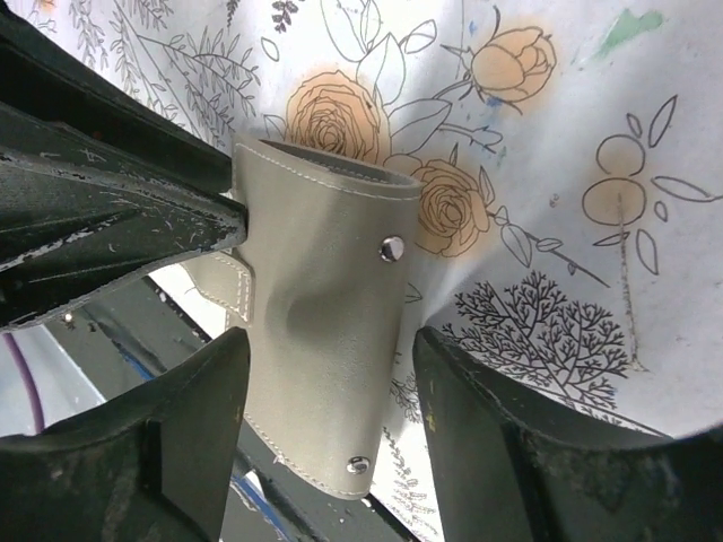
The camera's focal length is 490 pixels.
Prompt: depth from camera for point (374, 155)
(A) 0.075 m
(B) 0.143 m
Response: (B) 0.143 m

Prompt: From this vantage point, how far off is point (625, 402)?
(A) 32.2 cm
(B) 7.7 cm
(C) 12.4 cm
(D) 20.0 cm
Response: (C) 12.4 cm

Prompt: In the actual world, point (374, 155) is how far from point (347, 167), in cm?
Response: 1.2 cm.

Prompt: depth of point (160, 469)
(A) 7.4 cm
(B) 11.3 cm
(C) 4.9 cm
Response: (A) 7.4 cm

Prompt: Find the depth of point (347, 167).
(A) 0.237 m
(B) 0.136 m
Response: (B) 0.136 m

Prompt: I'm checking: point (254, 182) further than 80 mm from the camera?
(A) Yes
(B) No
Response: (A) Yes

